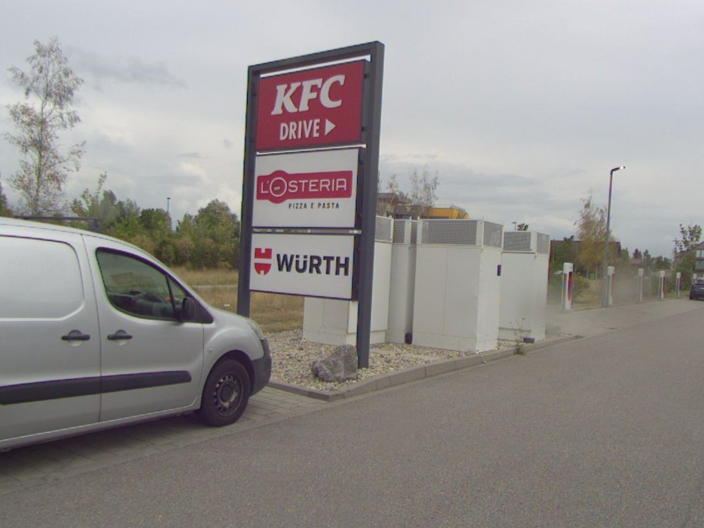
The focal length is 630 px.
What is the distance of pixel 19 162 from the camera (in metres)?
24.2

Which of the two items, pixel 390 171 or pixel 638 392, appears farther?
pixel 390 171

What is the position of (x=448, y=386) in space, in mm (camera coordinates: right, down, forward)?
(1196, 1468, 7943)

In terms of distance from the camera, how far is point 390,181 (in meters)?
56.6

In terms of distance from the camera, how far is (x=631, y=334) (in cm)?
1550

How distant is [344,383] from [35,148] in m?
21.7

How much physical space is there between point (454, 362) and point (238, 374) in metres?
4.93

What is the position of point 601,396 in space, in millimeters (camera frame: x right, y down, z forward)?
(2894, 1485, 7493)

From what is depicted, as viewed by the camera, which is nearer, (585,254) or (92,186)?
(92,186)

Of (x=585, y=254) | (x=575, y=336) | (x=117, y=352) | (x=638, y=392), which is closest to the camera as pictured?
(x=117, y=352)

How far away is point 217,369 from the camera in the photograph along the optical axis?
5.91 metres

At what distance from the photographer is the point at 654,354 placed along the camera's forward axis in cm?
1158

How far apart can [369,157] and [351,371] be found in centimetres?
280

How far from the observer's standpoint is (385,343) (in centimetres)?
1080

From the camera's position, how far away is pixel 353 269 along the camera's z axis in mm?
8800

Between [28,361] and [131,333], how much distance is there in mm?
897

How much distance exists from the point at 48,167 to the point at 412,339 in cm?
1929

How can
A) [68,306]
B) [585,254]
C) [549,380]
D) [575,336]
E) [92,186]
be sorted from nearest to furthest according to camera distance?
[68,306]
[549,380]
[575,336]
[92,186]
[585,254]

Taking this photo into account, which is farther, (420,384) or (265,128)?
(265,128)

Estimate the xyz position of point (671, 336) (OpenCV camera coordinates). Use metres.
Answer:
(7.38, 1.62, 15.00)

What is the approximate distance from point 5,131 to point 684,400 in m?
25.0

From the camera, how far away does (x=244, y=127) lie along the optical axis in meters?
9.89

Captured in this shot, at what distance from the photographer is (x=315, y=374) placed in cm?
802
